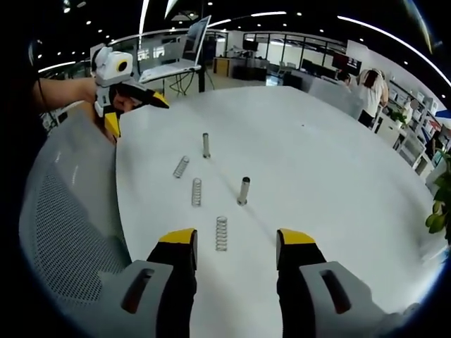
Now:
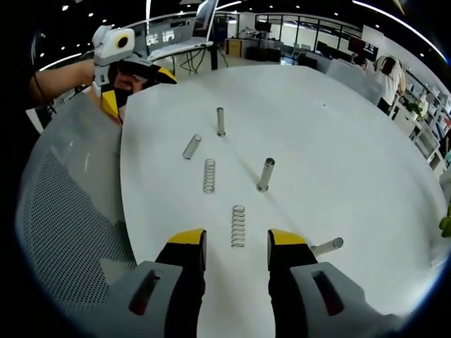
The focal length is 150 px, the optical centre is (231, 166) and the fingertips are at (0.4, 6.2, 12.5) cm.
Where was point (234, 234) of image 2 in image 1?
[218, 240]
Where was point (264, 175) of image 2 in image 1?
[242, 191]
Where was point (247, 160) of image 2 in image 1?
[229, 179]
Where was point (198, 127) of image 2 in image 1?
[186, 148]
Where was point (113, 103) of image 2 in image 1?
[115, 125]
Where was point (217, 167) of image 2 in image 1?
[203, 185]
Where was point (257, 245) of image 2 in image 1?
[237, 250]
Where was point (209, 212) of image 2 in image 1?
[196, 222]
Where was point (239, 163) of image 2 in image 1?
[222, 181]
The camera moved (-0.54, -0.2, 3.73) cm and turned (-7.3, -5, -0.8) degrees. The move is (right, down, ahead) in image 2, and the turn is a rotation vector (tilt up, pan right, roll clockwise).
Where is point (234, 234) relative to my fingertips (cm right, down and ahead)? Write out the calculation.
Match in image 1: (218, 240)
Lens distortion: too large to triangulate
Estimated depth: about 16.6 cm
Right of the camera: about 0.4 cm
Down from the camera: about 8.2 cm
Offset = (right, down, depth) - fingertips = (0.4, 8.2, 16.6) - (0.4, 6.2, 12.5) = (0.0, 2.0, 4.1) cm
Between the fingers? no
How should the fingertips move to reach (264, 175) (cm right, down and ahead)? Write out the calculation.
Match in image 1: (242, 191)
Lens distortion: small
Without the rotation = (242, 191) rotated by (7.3, 5, 0.8) degrees = (255, 172)
Parallax in x = 255 - 264 = -9 px, too small to triangulate
Estimated depth: about 18.0 cm
Right of the camera = (x - centre x) * depth / focal length = (264 - 231) * 18.0 / 150 = 4.0 cm
Down from the camera = (y - centre y) * depth / focal length = (175 - 166) * 18.0 / 150 = 1.1 cm
Offset = (right, down, depth) - fingertips = (4.0, 1.1, 18.0) - (0.4, 6.2, 12.5) = (3.6, -5.1, 5.5) cm
Between the fingers? no
